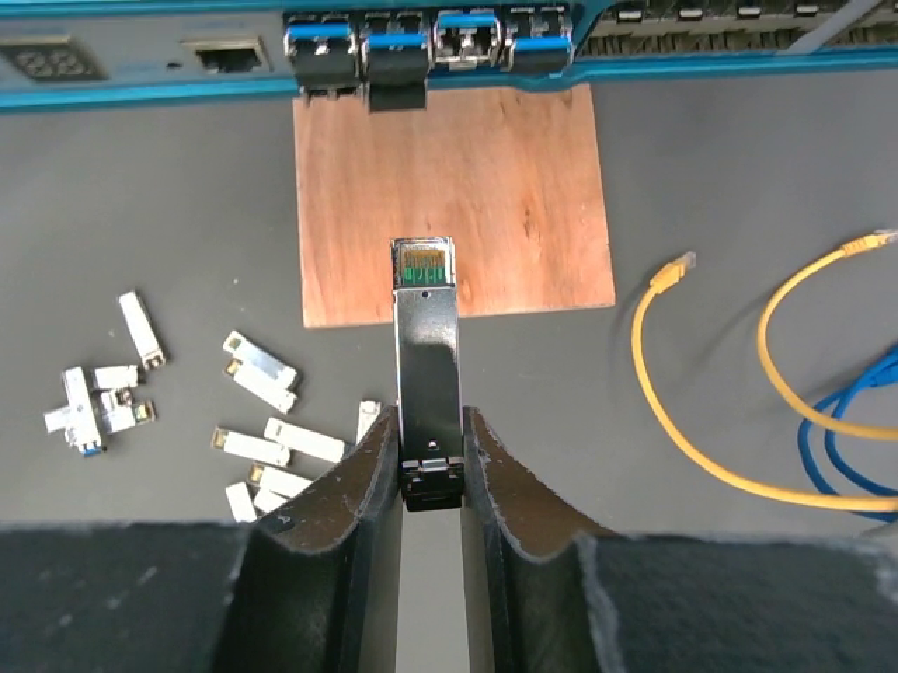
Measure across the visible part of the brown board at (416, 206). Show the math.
Physical span ≈ 21.9 cm
Edge pixels: (299, 215), (601, 194)
Apparent span = √((601 − 299)² + (215 − 194)²) = 303 px
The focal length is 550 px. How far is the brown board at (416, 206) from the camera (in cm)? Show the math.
Distance = focal length × physical span ÷ apparent span = 550 × 21.9 ÷ 303 = 39.8 cm
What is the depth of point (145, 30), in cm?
10.5
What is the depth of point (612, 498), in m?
0.39
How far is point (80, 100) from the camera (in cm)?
12.7
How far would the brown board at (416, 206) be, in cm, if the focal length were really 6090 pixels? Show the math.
Distance = focal length × physical span ÷ apparent span = 6090 × 21.9 ÷ 303 = 440.2 cm
